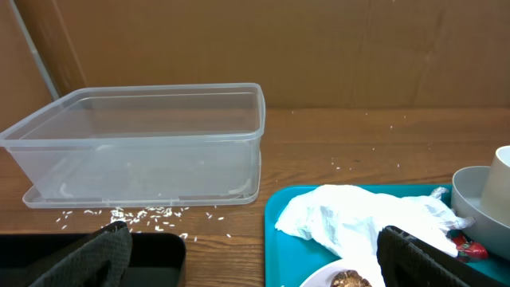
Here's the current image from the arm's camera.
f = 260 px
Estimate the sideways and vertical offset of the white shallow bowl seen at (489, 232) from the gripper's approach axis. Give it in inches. In the gripper's own frame, pointing the fingers straight at the white shallow bowl seen at (489, 232) calls for a shift of 9.0 inches right and 4.6 inches down.
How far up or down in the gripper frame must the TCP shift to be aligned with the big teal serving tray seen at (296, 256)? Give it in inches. In the gripper frame, the big teal serving tray's up/down displacement from the approach line is 5.9 inches down.
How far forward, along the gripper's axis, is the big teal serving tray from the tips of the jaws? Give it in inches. Along where the gripper points, the separation between its tips and the big teal serving tray is 4.7 inches.
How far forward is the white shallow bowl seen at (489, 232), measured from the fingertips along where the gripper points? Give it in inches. Projected onto the approach axis, the distance from the fingertips to the white shallow bowl seen at (489, 232) comes to 4.6 inches.
